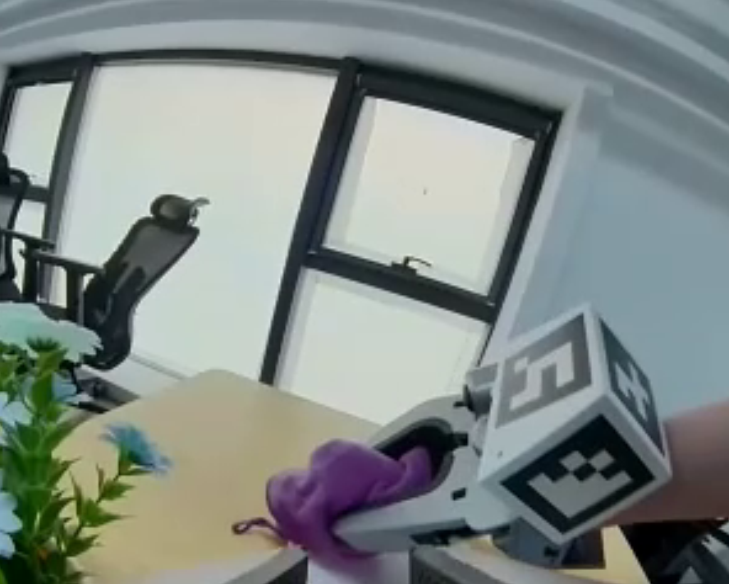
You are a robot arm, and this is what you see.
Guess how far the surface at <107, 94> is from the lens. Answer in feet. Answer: Somewhere near 6.3 feet.
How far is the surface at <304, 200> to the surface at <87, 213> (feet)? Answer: Around 4.7 feet.
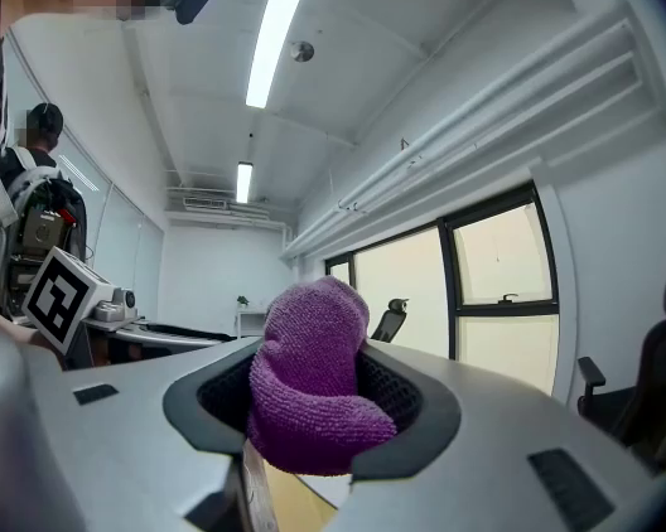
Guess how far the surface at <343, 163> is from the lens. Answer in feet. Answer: Somewhere near 8.7 feet.
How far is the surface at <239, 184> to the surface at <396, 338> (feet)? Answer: Around 10.3 feet.
